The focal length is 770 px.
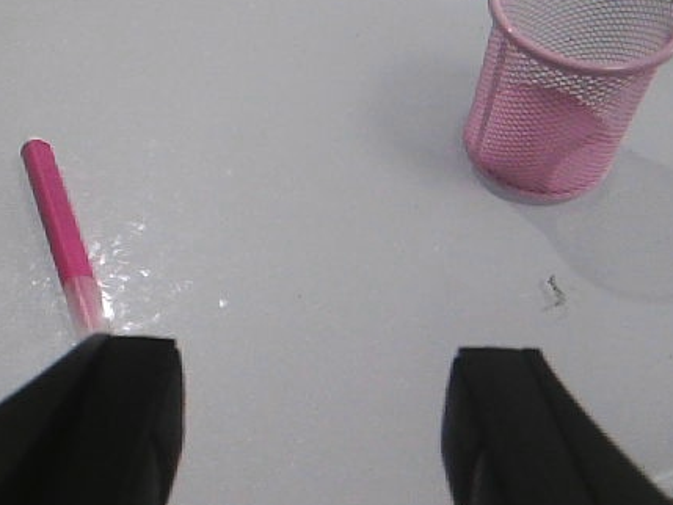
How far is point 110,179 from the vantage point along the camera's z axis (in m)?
0.408

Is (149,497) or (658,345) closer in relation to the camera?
(149,497)

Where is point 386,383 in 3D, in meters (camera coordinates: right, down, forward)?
(0.023, 0.059, 0.350)

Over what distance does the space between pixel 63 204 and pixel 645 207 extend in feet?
0.982

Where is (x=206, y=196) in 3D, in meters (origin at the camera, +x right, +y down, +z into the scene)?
(-0.069, -0.029, 0.403)

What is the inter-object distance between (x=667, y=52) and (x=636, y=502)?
0.292 meters

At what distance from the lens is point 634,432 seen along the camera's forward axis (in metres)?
0.342

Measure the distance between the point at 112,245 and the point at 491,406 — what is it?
31.5 cm

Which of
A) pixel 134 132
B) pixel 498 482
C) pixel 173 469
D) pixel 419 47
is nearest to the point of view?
pixel 498 482

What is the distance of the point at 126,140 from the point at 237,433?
18.1 cm

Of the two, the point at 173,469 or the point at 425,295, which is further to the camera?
the point at 425,295

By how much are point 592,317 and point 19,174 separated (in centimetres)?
30.2

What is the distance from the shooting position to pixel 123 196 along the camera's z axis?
402 millimetres

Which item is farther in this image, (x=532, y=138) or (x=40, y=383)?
(x=532, y=138)

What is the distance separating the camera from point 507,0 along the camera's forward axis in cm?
36.6

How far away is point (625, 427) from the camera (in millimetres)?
343

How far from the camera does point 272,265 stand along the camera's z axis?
1.251 feet

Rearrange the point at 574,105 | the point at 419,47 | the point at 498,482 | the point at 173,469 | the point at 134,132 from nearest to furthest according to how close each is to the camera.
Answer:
1. the point at 498,482
2. the point at 173,469
3. the point at 574,105
4. the point at 134,132
5. the point at 419,47

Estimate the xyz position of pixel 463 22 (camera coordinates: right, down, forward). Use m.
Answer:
(0.080, -0.145, 0.481)

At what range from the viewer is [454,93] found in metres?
0.447

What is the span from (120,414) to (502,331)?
288 mm

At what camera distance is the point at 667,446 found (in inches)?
13.36

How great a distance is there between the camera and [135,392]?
0.335ft
